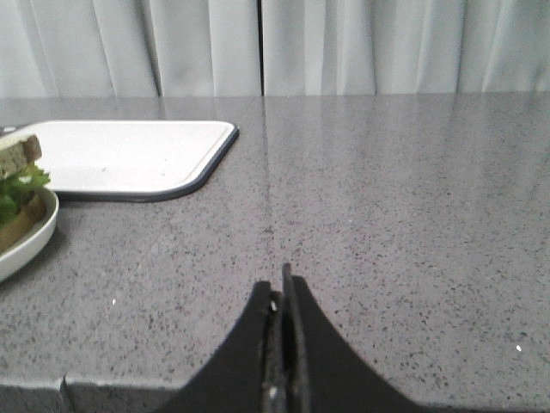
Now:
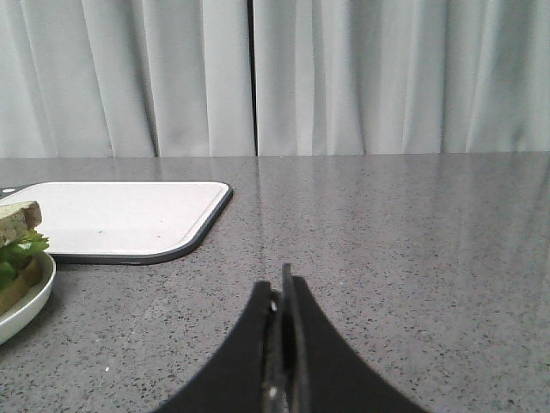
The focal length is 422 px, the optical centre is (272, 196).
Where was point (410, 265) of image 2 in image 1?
[421, 203]
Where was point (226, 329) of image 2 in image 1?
[233, 264]
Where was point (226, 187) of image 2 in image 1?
[231, 126]
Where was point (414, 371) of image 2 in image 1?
[424, 304]
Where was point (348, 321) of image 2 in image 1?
[357, 256]
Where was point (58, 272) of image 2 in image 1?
[62, 208]
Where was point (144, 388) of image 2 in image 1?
[151, 319]
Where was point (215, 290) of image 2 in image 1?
[221, 227]
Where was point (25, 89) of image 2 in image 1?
[20, 25]
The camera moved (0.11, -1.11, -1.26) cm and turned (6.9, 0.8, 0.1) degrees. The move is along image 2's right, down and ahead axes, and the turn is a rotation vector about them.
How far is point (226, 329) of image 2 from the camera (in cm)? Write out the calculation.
Match in image 1: (233, 264)
Lens distortion: small
Corrected for the turn = (233, 264) rotated by (-6.9, -0.8, -0.1) degrees = (226, 318)
Disparity in y = 318 - 329 = -11 px
Pixels from centre = 318 - 196 = 122 px
Depth = (focal length * move down - pixels from centre * move ahead) / disparity = (422 * (-1.11) - 122 * (-1.26)) / (-11) = (-468.42 - (-153.72)) / (-11) = -314.7 / (-11) = 28.6 cm
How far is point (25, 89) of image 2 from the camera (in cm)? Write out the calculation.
Match in image 1: (20, 25)
Lens distortion: small
Corrected for the turn = (20, 25) rotated by (-6.9, -0.8, -0.1) degrees = (22, 81)
Disparity in y = 81 - 89 = -8 px, too small to triangulate
Depth by eye ≈ 79.5 cm
